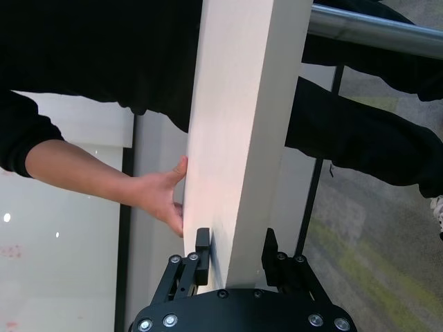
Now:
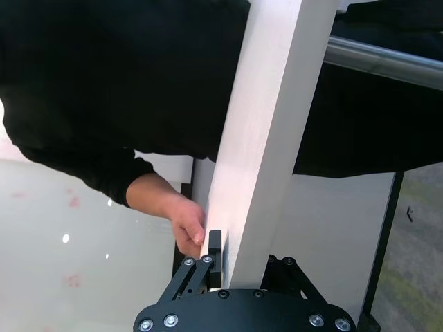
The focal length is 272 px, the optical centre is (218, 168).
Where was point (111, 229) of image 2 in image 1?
[51, 196]
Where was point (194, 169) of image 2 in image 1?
[136, 132]
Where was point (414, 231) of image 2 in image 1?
[334, 184]
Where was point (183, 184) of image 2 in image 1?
[124, 149]
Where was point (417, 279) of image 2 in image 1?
[334, 224]
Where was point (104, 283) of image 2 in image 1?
[48, 251]
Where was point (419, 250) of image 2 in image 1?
[337, 200]
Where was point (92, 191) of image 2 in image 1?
hidden
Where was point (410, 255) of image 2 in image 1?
[330, 205]
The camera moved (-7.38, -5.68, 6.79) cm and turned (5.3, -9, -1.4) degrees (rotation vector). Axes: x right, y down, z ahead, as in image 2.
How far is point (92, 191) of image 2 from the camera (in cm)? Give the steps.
Match in image 1: hidden, so can't triangulate
Depth ~ 132.5 cm
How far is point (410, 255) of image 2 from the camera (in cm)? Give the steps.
Match in image 1: (330, 205)
Lens distortion: small
Without the rotation = (330, 205) rotated by (-5.3, 9, 1.4) degrees = (385, 239)
Shift in x = 385 - 410 = -25 px
Pixels from centre = 385 - 218 = 167 px
Depth = (focal length * move right - pixels from centre * move ahead) / shift = (272 * (-7.38) - 167 * 6.79) / (-25) = (-2007.36 - 1133.93) / (-25) = -3141.29 / (-25) = 125.7 cm
